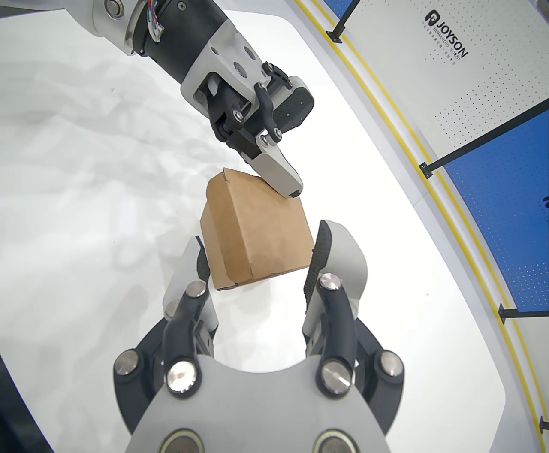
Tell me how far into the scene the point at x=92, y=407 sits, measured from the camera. ~160mm
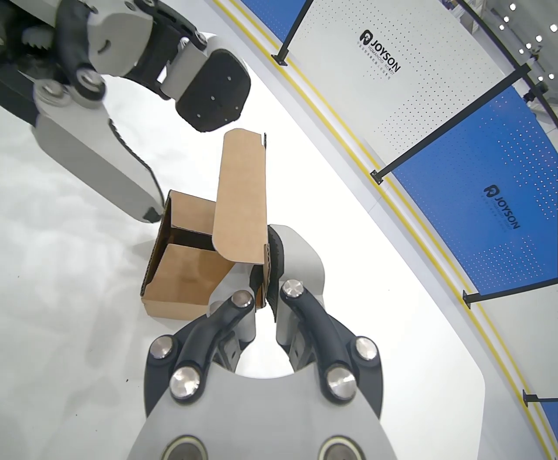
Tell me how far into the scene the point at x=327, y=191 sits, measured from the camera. ~407mm
